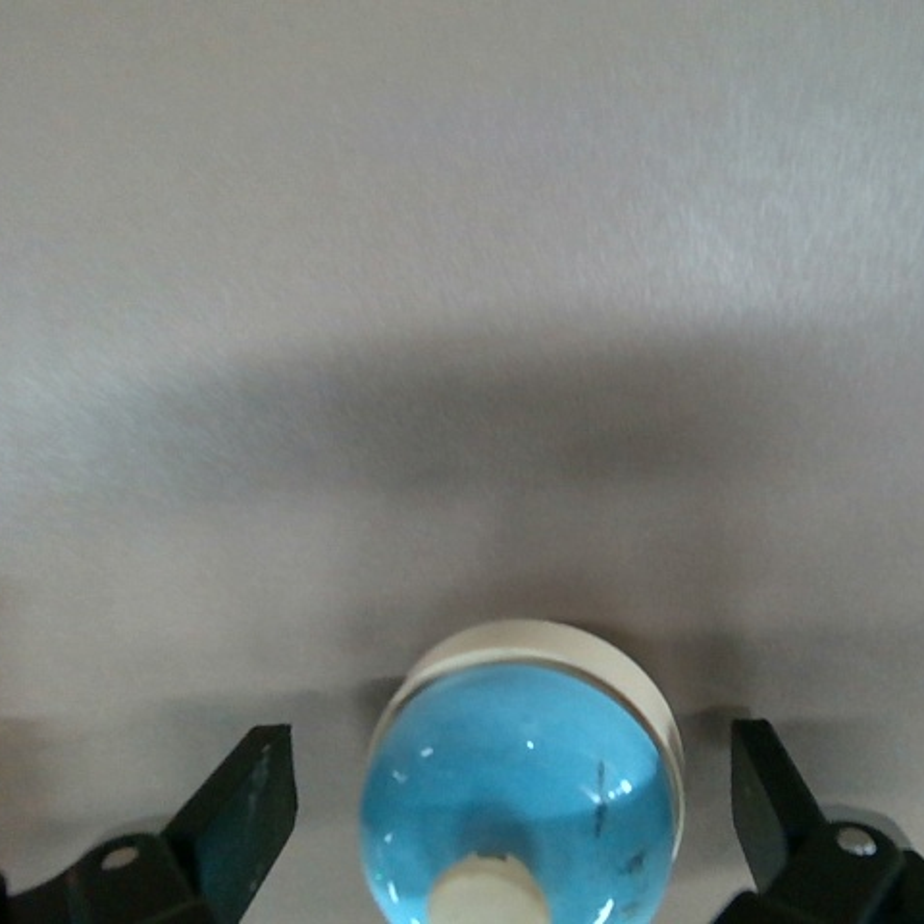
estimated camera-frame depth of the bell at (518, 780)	12.2 centimeters
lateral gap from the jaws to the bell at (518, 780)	Right 0.4 centimeters
